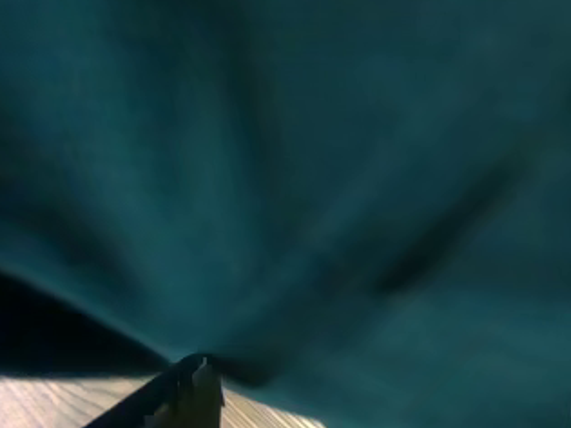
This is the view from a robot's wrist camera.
the point at (153, 403) vs the point at (46, 396) nearer: the point at (153, 403)
spatial distance the point at (153, 403) to the point at (46, 396): 17.1 inches
measured distance the point at (0, 412) to the point at (287, 423): 11.3 inches
sensor-to-point at (287, 423) distance: 12.8 inches
viewer distance to the point at (0, 412): 20.0 inches
